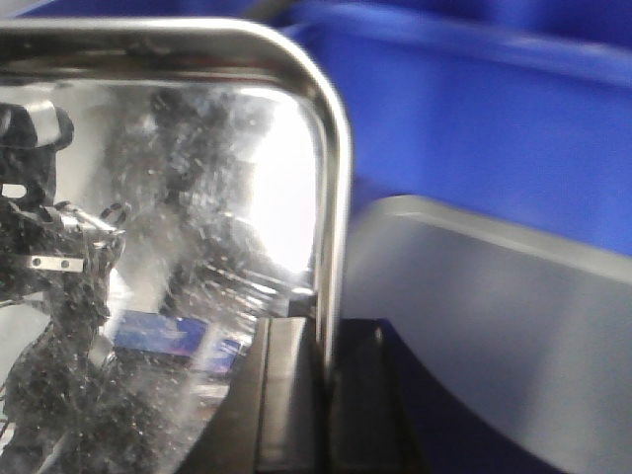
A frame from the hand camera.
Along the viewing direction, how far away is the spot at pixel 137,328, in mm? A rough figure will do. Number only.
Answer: 157
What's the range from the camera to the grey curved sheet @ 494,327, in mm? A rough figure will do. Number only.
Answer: 331
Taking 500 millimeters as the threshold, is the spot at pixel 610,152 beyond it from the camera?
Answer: Nope
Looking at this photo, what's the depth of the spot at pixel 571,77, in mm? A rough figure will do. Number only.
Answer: 301
